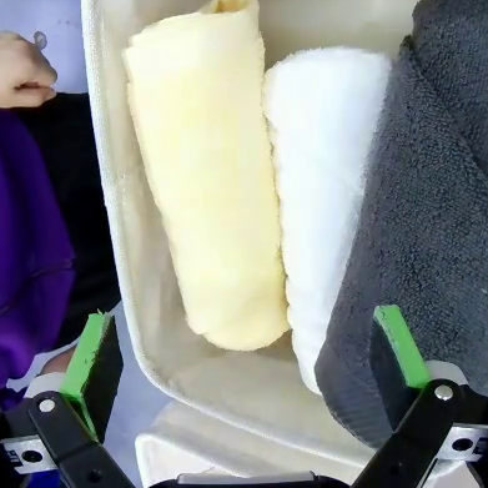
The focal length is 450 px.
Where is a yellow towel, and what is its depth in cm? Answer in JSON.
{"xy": [194, 64], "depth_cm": 21.1}
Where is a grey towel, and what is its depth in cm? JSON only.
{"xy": [454, 164], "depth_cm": 15.9}
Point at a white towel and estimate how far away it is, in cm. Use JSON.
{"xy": [323, 94], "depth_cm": 22.0}
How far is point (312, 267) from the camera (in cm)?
24.4
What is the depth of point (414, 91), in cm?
17.6
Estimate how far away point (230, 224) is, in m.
0.257
